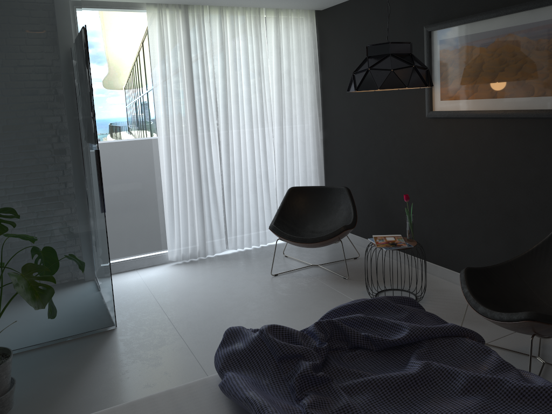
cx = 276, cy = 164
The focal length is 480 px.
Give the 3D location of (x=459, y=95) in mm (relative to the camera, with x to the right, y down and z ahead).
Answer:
(1381, -522, 3583)

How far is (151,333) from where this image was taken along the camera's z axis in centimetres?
327

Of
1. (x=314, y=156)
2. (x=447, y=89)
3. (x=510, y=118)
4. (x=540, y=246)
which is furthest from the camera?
(x=314, y=156)

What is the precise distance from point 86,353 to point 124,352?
0.25 metres

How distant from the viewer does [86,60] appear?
314 cm

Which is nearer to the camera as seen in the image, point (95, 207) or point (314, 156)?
point (95, 207)

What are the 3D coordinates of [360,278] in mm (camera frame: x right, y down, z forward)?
(721, 972, 4042)

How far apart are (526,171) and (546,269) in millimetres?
665

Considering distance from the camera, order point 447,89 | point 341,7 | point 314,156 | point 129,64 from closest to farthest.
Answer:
point 447,89 < point 129,64 < point 341,7 < point 314,156

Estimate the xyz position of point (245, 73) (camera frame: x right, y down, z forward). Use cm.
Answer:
(-32, -94, 488)

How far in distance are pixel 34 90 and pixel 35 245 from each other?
100 centimetres

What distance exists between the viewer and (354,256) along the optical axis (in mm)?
4634

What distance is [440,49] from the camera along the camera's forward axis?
3.69 meters

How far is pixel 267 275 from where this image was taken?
4257mm

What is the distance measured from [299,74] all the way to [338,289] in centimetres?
237

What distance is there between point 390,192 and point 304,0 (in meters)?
2.01

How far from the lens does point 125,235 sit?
4590 millimetres

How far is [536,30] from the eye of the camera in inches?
118

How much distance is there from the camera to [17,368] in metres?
2.91

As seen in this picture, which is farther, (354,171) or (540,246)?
(354,171)

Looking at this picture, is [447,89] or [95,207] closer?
[95,207]

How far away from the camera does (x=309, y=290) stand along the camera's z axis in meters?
3.86

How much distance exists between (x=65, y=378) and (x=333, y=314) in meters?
1.73
